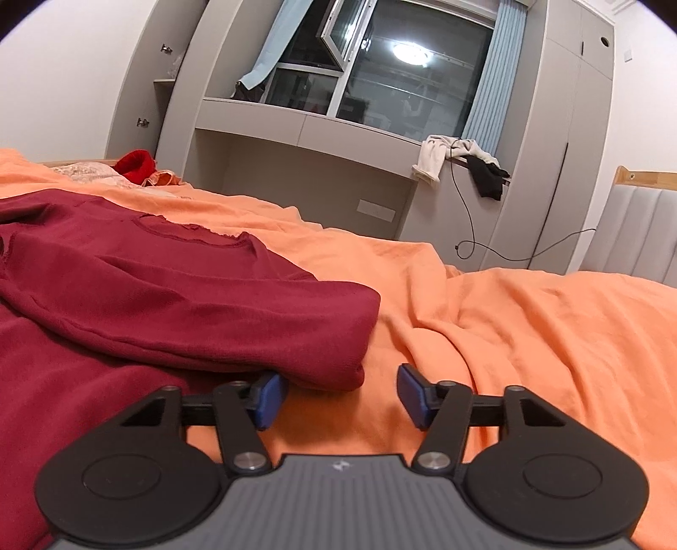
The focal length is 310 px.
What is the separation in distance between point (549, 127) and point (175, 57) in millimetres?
2511

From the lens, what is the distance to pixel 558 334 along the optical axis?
0.24 metres

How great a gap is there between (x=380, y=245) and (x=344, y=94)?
220.2cm

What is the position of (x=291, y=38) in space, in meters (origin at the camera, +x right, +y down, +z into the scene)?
(-0.388, -1.911, 1.746)

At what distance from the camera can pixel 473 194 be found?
4.809ft

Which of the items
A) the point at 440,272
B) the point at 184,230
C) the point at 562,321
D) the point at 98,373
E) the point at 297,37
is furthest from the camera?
the point at 297,37

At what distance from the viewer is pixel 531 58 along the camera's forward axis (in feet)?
4.22

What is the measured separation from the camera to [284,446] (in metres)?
0.15

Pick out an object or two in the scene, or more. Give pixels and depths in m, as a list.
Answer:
- orange bedsheet (528,339): 0.247 m
- patterned pillow (89,174): 0.707 m
- bright red garment (136,164): 1.031 m

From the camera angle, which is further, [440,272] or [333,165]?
[333,165]

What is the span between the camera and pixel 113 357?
113 mm

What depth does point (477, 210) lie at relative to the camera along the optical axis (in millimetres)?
1487

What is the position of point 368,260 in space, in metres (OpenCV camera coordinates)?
(0.035, -0.050, 0.448)

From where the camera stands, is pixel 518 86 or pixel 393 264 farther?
pixel 518 86

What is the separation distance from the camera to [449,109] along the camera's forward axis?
209.9cm

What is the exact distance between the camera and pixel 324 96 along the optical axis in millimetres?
2097

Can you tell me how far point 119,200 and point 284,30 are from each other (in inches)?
83.21

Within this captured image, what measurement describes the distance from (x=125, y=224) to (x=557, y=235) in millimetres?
1852
